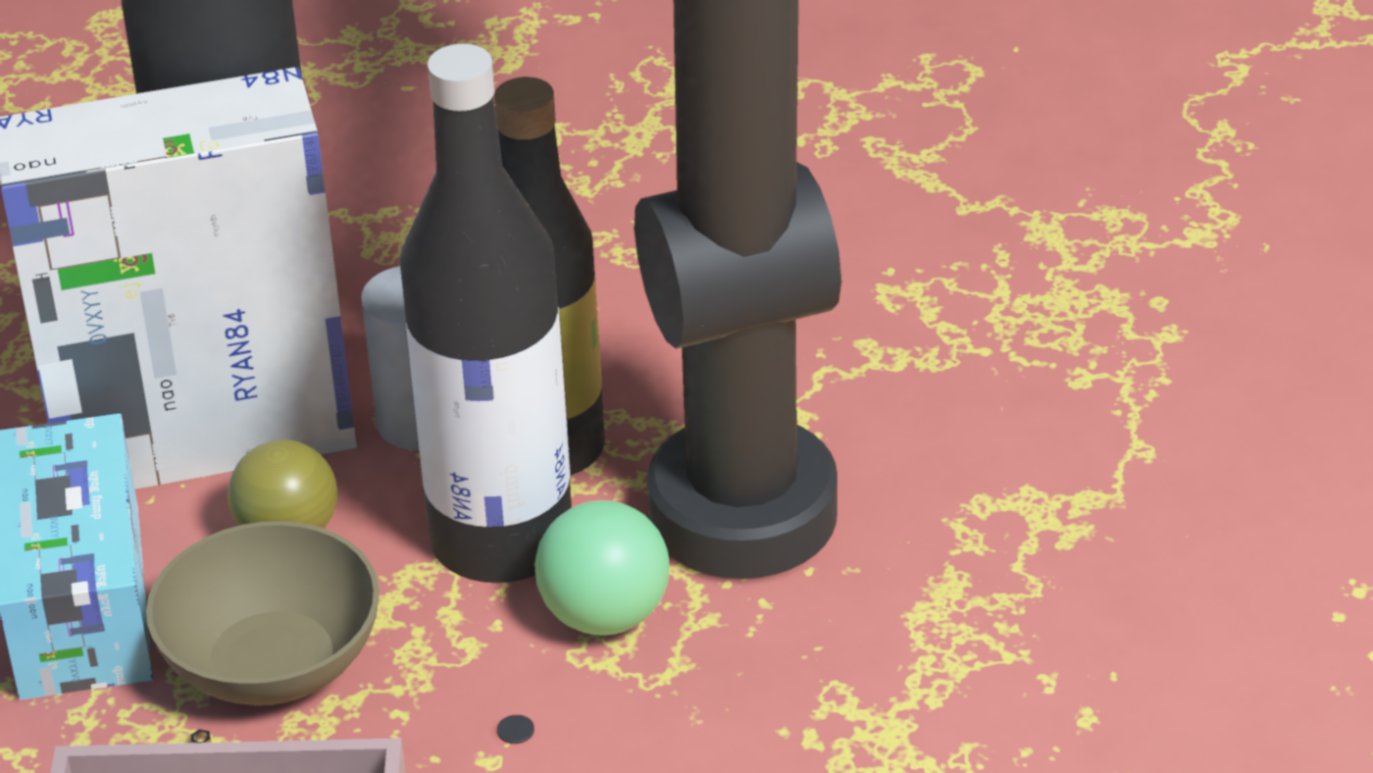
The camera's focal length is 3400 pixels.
Question: Where along the depth axis is the bowl seen at [264, 611], counting from the camera? (Unit: feet) Return JSON.
Answer: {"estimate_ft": 5.7}

Question: Checking: how far is the box seen at [72, 558] from my camera right now? (Unit: feet) Return JSON.
Answer: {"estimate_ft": 5.5}

Question: What's the depth of point [636, 271] in this frame? (Unit: feet) Return JSON.
Answer: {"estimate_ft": 6.4}

Question: Using depth, how far is the box seen at [72, 558] from the bowl seen at [264, 611]? (Unit: feet) Return JSON.
Answer: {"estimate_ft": 0.4}

